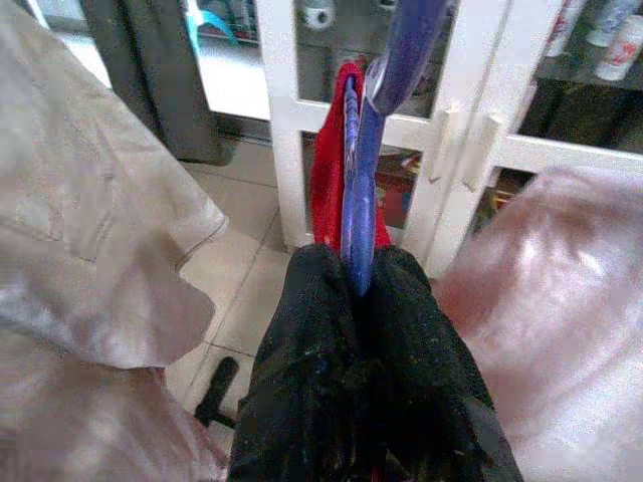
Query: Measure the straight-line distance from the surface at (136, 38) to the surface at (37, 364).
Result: ~0.951 m
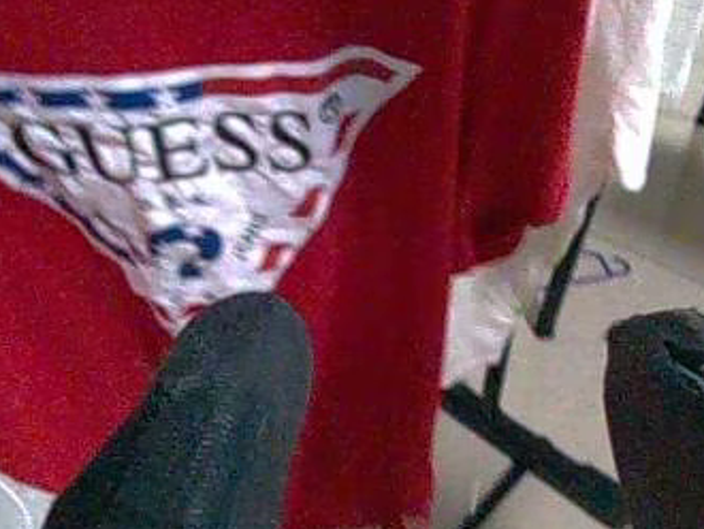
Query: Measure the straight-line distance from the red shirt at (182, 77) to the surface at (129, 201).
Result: ~0.078 m
